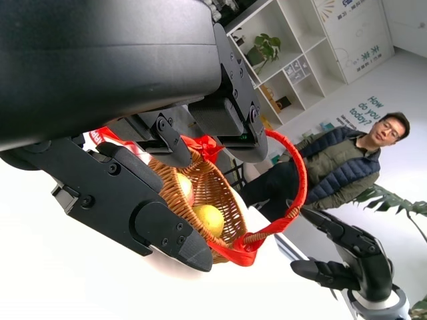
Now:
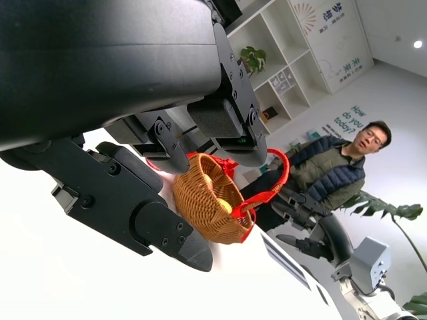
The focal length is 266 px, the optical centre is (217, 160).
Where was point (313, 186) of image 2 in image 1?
[325, 179]
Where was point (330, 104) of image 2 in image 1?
[346, 94]
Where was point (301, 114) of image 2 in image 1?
[315, 104]
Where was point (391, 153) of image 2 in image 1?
[407, 143]
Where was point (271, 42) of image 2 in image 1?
[287, 29]
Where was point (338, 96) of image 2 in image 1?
[355, 86]
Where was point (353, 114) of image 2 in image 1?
[370, 105]
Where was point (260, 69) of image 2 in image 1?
[274, 57]
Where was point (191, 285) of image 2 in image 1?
[202, 284]
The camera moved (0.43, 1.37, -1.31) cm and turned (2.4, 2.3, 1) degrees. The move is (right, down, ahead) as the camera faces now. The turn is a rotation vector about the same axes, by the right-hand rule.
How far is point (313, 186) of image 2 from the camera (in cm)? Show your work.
Match in image 1: (325, 179)
Lens distortion: small
Corrected for the turn = (325, 179) rotated by (-2.4, -2.3, -1) degrees = (314, 188)
Disparity in y = 188 - 186 = 2 px, too small to triangulate
Depth ≈ 206.1 cm
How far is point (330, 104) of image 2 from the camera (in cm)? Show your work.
Match in image 1: (346, 94)
Lens distortion: small
Corrected for the turn = (346, 94) rotated by (-2.4, -2.3, -1) degrees = (331, 105)
Disparity in x = 331 - 330 = 1 px, too small to triangulate
Depth ≈ 383.3 cm
